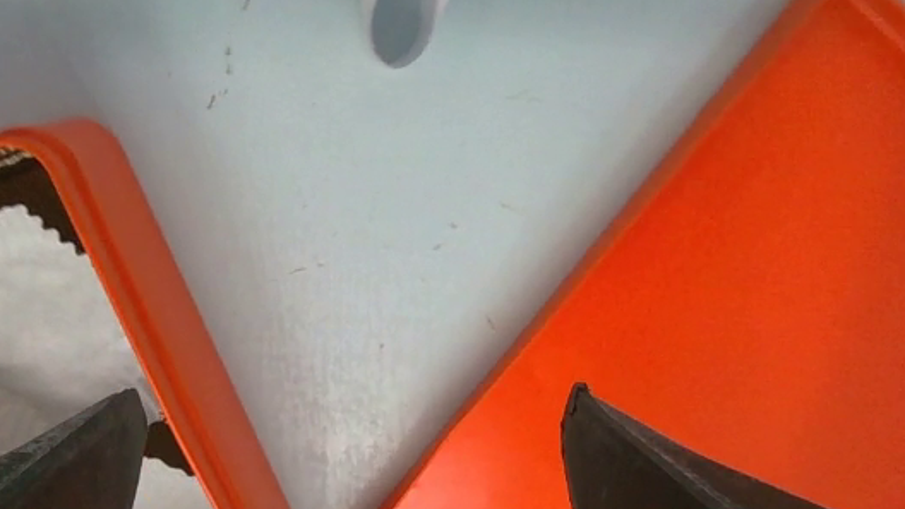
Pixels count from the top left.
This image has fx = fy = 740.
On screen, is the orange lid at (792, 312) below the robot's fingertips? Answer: no
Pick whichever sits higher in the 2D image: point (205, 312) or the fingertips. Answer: point (205, 312)
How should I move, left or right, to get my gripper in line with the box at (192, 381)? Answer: left
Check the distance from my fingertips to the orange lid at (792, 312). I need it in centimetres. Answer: 20.0
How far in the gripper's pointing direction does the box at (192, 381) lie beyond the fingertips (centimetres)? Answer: 4.6
